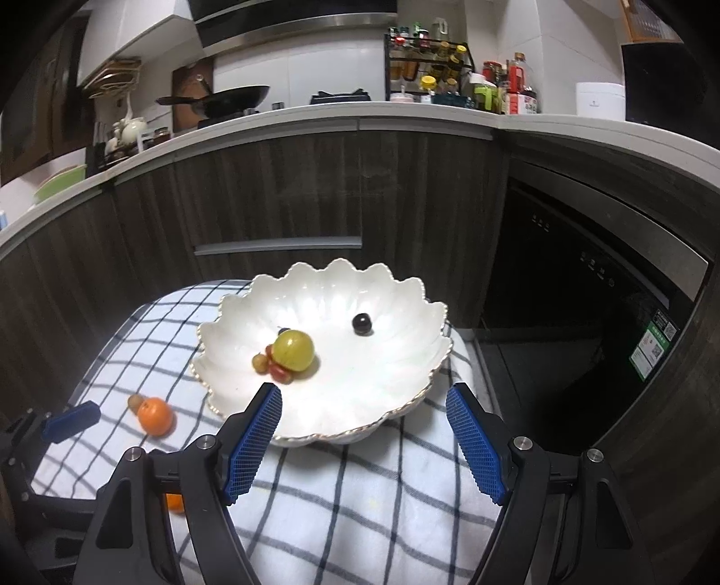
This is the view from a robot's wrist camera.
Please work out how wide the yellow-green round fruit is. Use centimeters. ~4.7 cm
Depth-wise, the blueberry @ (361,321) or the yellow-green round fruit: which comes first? the yellow-green round fruit
